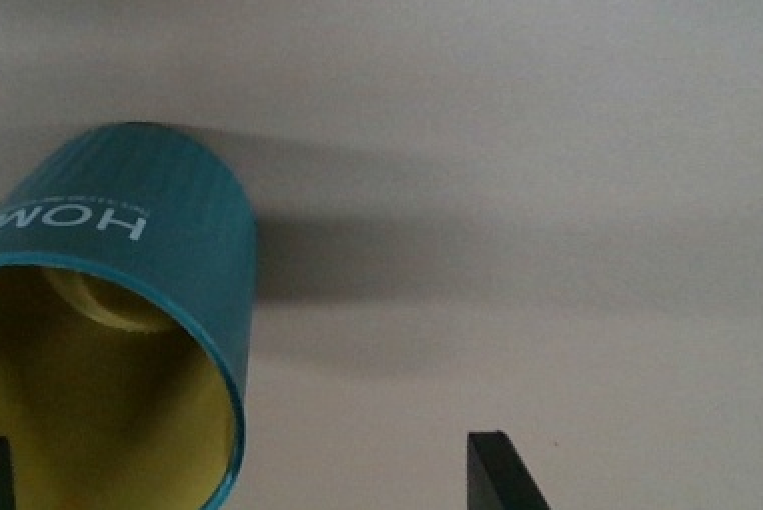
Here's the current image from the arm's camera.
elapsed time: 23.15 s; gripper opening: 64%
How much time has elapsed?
23.15 s

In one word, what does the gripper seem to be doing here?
Grasping

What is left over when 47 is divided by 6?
The remainder is 5, since 6 times 7 is 42.

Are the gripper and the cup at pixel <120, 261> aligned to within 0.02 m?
No.

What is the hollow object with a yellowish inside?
A cup

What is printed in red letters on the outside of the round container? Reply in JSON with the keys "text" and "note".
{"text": "HOM", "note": "The letters are white, not red, and the word may continue past the edge of the photo."}

